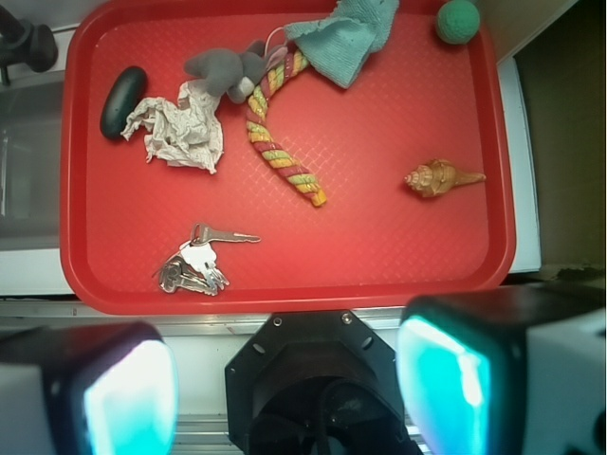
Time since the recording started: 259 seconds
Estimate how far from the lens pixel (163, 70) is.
30.7cm
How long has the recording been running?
The recording has been running for 259 seconds.
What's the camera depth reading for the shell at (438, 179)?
27.3cm
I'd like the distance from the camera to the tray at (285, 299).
28.2cm
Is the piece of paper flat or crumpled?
Crumpled
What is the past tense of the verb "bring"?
The past tense of "bring" is "brought".
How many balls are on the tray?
One
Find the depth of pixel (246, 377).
26.7cm
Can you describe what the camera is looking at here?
A red tray holds a mix of small items: a dark smooth oval object, crumpled paper, a grey soft toy, a twisted rope, a teal cloth, a green ball, a spiral seashell and a bunch of keys. Dark gripper parts with bright bluish-green glowing areas are at the bottom of the view. Part of what looks like a metal sink is visible at the left.
